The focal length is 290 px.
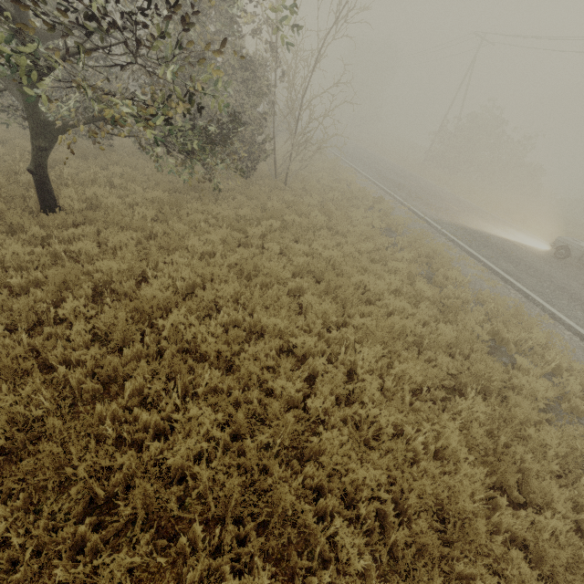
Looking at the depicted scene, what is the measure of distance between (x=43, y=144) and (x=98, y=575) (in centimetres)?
825

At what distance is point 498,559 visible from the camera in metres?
3.09

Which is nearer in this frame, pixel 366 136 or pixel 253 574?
pixel 253 574

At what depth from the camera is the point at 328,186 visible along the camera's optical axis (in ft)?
52.9

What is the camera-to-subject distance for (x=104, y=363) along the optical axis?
13.9 feet

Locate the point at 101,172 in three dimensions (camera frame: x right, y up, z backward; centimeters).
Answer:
(-619, 390, -950)

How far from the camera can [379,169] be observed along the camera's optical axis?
24.3m

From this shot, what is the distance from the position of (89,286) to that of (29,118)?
171 inches

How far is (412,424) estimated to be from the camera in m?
4.63

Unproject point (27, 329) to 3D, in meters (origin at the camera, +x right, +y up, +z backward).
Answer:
(-4.36, -0.63, -4.82)

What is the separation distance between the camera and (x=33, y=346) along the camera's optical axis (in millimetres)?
4539

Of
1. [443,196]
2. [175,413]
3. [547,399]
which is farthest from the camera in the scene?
[443,196]

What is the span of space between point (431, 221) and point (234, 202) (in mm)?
9842

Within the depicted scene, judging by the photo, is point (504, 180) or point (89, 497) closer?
point (89, 497)

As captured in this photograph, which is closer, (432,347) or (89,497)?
(89,497)

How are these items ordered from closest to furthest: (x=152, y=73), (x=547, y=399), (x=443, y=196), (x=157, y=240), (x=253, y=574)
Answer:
(x=253, y=574)
(x=152, y=73)
(x=547, y=399)
(x=157, y=240)
(x=443, y=196)

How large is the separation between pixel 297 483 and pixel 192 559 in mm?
1224

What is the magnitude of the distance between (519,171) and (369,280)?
3193cm

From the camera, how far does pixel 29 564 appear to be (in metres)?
2.64

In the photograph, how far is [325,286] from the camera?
24.8 ft

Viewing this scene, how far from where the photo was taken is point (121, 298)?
5.59 metres

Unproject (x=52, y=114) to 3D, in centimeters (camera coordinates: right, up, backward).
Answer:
(-631, 467, -769)

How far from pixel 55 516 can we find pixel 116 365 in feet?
5.81
